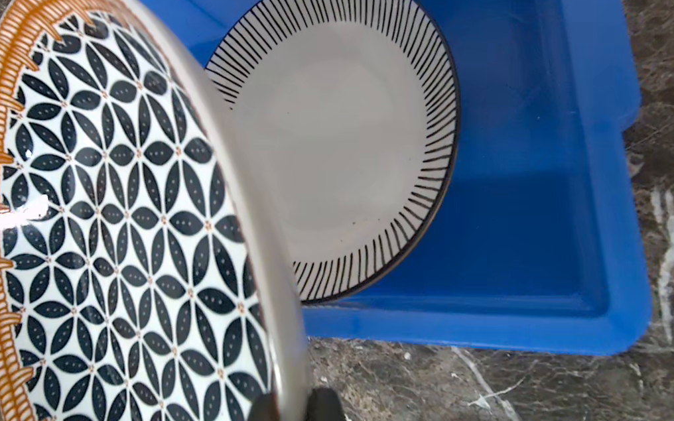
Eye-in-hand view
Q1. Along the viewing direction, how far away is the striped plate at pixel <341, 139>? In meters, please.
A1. 0.301 meters

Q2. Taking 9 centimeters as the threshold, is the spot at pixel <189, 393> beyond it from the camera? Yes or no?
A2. yes

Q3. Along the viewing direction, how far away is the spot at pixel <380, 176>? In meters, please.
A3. 0.284 meters

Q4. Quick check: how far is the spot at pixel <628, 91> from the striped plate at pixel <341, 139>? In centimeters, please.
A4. 16.7 centimeters

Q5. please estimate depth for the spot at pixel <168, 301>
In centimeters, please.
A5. 16.1 centimeters

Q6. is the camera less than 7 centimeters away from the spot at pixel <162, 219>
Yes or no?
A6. no

